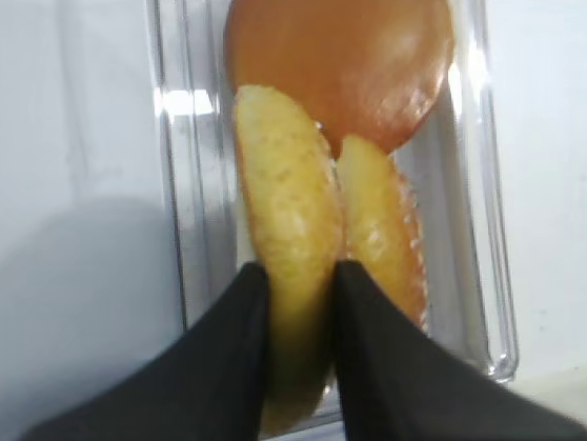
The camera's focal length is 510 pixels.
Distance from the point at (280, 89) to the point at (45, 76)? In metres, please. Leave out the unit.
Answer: 0.095
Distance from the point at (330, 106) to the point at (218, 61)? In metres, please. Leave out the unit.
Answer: 0.058
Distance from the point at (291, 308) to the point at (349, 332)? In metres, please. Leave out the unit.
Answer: 0.017
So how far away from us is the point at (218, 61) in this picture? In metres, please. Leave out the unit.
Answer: 0.229
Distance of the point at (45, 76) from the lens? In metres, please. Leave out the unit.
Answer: 0.209
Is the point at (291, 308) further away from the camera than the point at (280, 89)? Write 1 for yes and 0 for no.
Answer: 0
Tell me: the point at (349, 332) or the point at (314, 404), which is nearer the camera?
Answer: point at (349, 332)
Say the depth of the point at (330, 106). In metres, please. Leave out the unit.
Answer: 0.209
